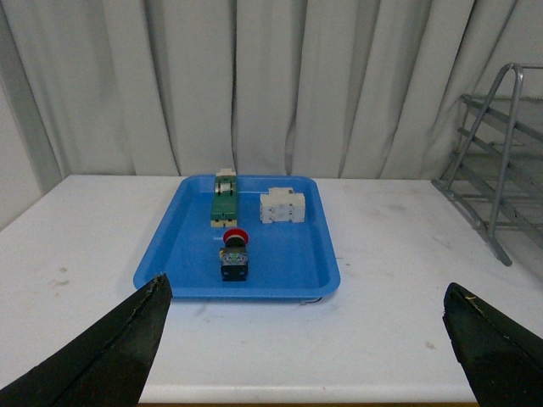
Estimate the distance from the camera to the spot at pixel (384, 256). Answer in meters. Tell me briefly. Answer: Around 0.520 m.
Find the distance between the spot at pixel (95, 48) and the camera. Answer in meters. Tell me briefly. Answer: Approximately 0.600 m.
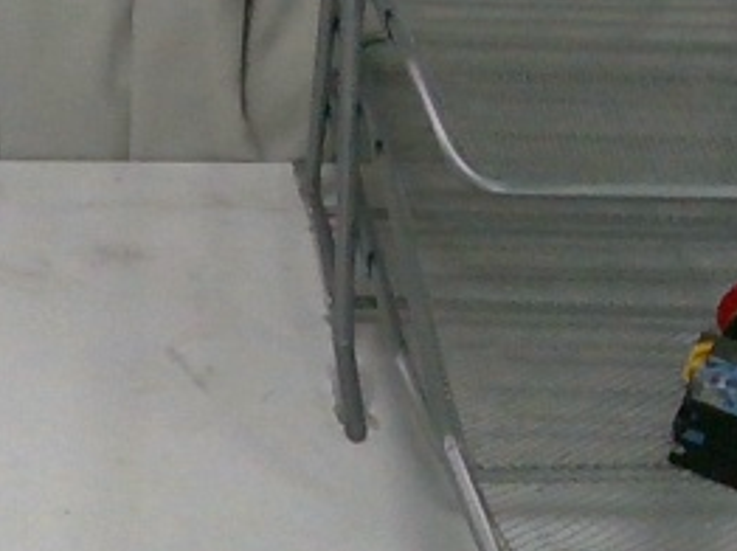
Estimate the distance from the camera to the spot at pixel (136, 82). Answer in meters. Tell me briefly. Answer: Around 0.692 m.
Find the distance between the spot at pixel (18, 260) and the camera. Answer in meters. Tell me briefly. Answer: Approximately 0.620 m.
